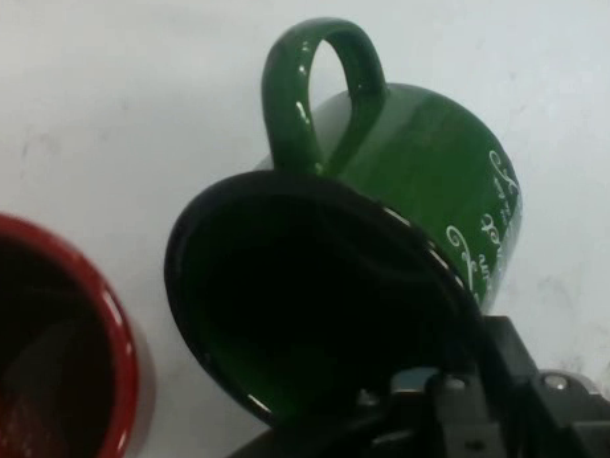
Tell me how far into the scene the surface at (122,94) sits, measured from the camera. Answer in a sentence.
Answer:
As far as I can tell, the surface at (122,94) is 324mm from the camera.
camera to the surface at (98,74) distance pls
Answer in a sentence.
Answer:
The distance from the camera to the surface at (98,74) is 325mm.
Next: depth of the surface at (48,346) minus depth of the surface at (465,359). Answer in a sentence.
Answer:
Relative to the camera, the surface at (48,346) is deeper than the surface at (465,359) by 141mm.
